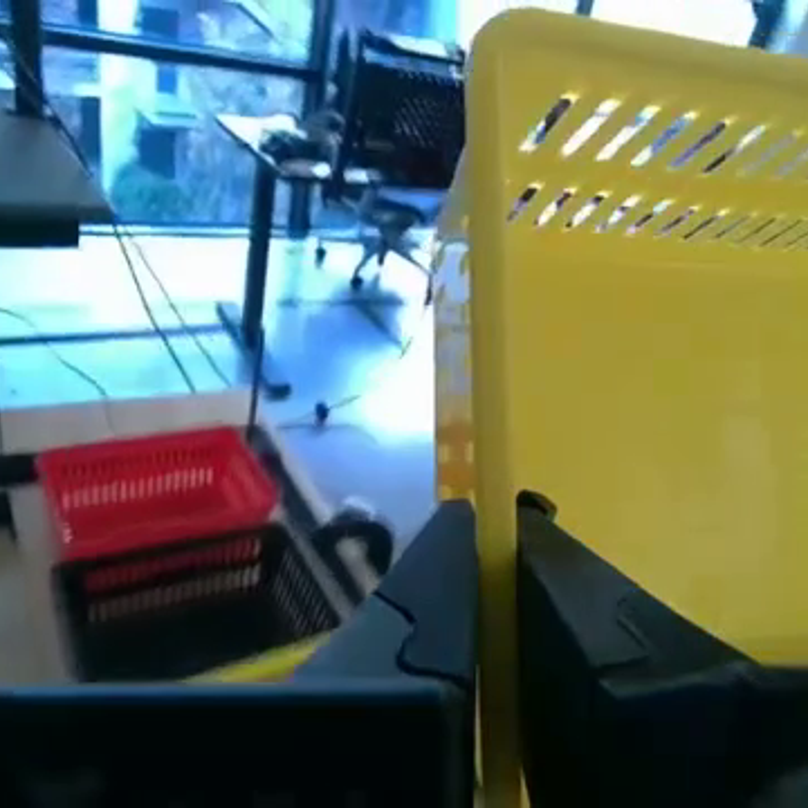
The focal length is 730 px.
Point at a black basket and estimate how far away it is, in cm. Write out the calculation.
Location: (180, 607)
Edges: (68, 632), (316, 583)
Apparent size = √((316 - 68)² + (632 - 583)²) = 253 px
Real size ≈ 17.0 cm
Distance from the camera = focal length · real size / apparent size = 730 · 17.0 / 253 = 49.1 cm
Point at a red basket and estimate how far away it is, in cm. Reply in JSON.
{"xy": [160, 490], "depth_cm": 61.8}
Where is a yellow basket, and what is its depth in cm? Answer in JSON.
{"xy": [777, 270], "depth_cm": 22.0}
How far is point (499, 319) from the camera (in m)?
0.102
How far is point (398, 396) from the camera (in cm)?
287.0
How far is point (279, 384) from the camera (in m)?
2.750
